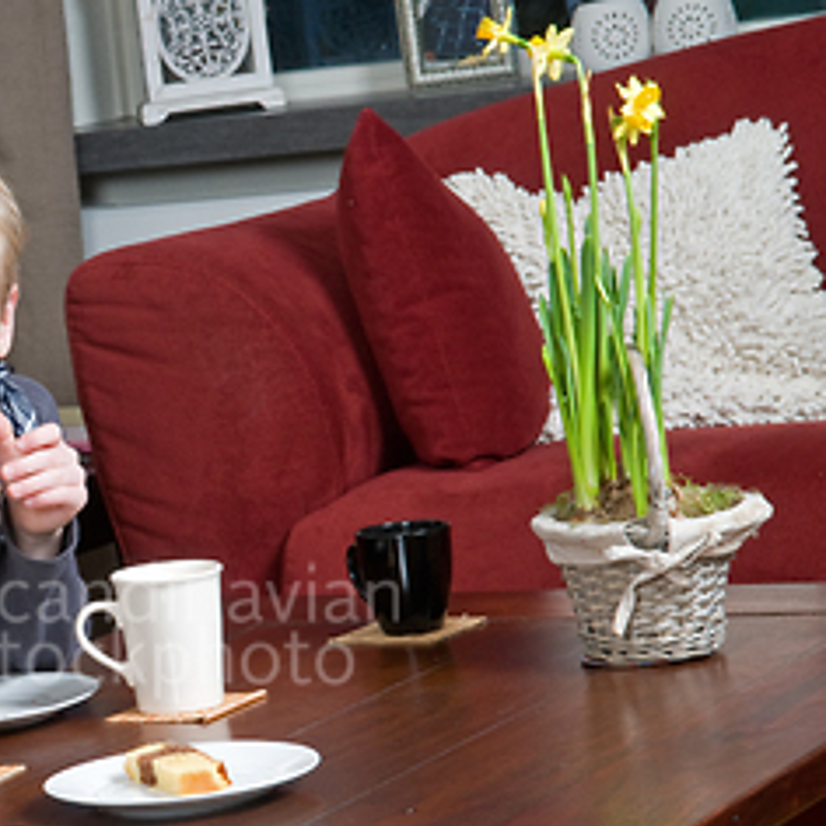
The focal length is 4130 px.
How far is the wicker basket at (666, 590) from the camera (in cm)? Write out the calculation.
Edge pixels: (532, 520), (768, 520)
Actual span ≈ 15.7 cm
Span in pixels = 768 - 532 = 236 px
Depth = focal length * actual span / span in pixels = 4130 * 15.7 / 236 = 274.8 cm
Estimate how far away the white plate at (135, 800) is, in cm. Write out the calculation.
Edge pixels: (48, 796), (321, 758)
Actual span ≈ 16.8 cm
Span in pixels = sqrt((321 - 48)^2 + (796 - 758)^2) = 276 px
Depth = focal length * actual span / span in pixels = 4130 * 16.8 / 276 = 251.4 cm
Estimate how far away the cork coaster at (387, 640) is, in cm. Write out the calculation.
Edge pixels: (334, 637), (485, 623)
Actual span ≈ 10.9 cm
Span in pixels = sqrt((485 - 334)^2 + (637 - 623)^2) = 152 px
Depth = focal length * actual span / span in pixels = 4130 * 10.9 / 152 = 296.2 cm
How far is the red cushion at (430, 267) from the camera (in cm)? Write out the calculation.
Edge pixels: (367, 110), (502, 460)
Actual span ≈ 37.4 cm
Span in pixels = sqrt((502 - 367)^2 + (460 - 110)^2) = 375 px
Depth = focal length * actual span / span in pixels = 4130 * 37.4 / 375 = 411.9 cm
